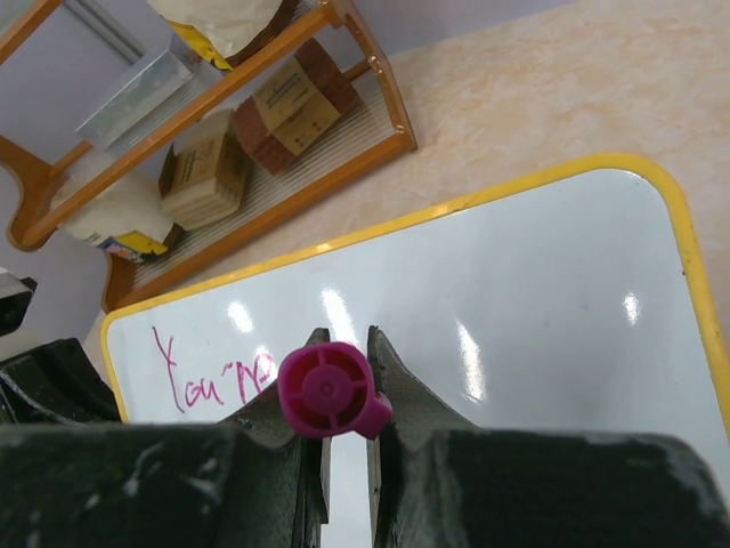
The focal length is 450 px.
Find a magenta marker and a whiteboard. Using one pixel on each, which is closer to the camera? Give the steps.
Magenta marker: pixel (327, 396), depth ≈ 7.5 cm
Whiteboard: pixel (530, 296), depth ≈ 17.4 cm
Depths: 7.5 < 17.4
Answer: magenta marker
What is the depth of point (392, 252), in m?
0.204
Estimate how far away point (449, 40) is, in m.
0.541
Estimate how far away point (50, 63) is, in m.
0.673
